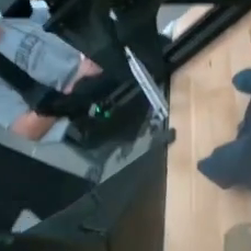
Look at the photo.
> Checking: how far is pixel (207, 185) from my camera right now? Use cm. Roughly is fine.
about 47cm
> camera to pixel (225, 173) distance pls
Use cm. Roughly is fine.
about 40cm
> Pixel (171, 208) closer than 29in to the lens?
yes
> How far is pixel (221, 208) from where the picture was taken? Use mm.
about 428mm
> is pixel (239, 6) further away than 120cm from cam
no
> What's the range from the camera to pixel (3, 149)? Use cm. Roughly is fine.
about 254cm
